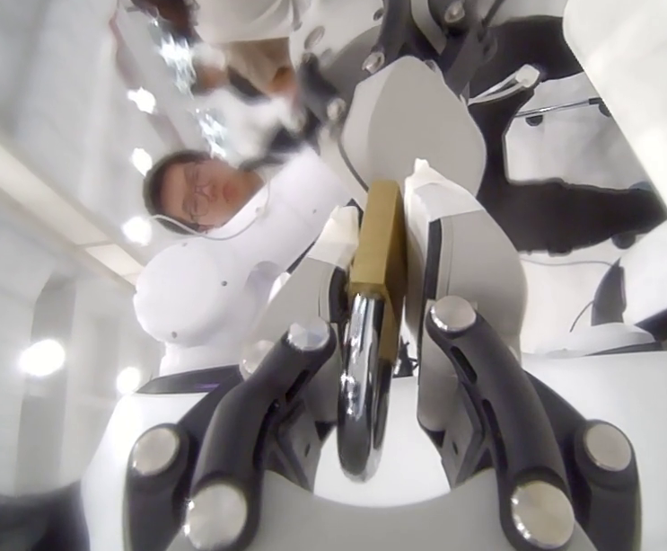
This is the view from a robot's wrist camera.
**Let me know the depth of the chrome shackle at column 360, row 388. Report lengths in inches. Just the number.**
3.6

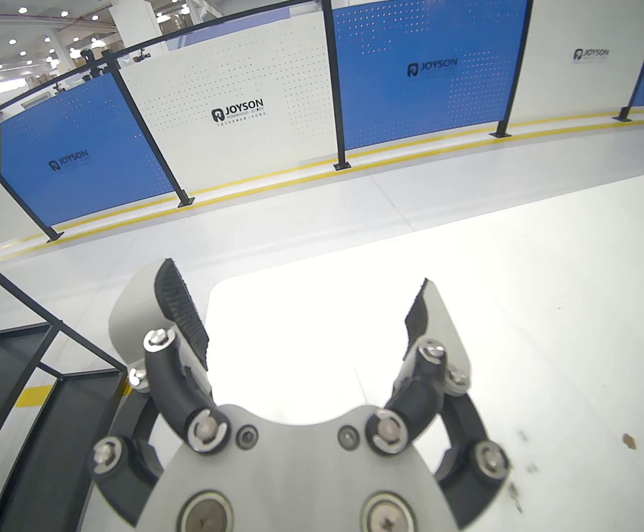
**Let me know the depth of point column 353, row 200. Report lengths in inches. Just the number.**
66.7

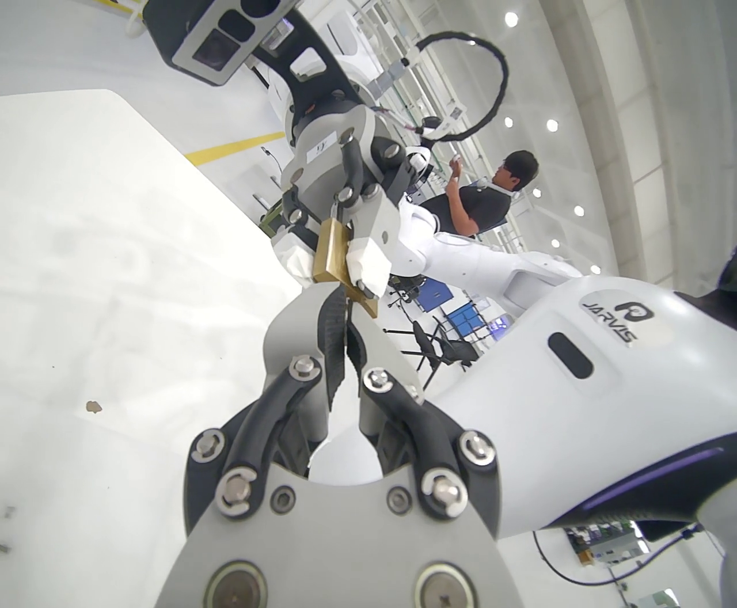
**Let me know the depth of the padlock at column 329, row 253. Report lengths in inches. Just the number.**
4.9

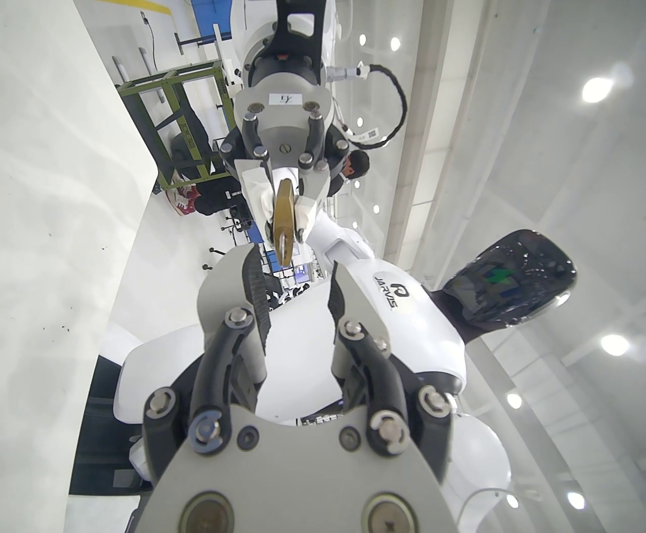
**Let me know the depth of the key at column 285, row 251. Report lengths in inches. Just the number.**
5.8

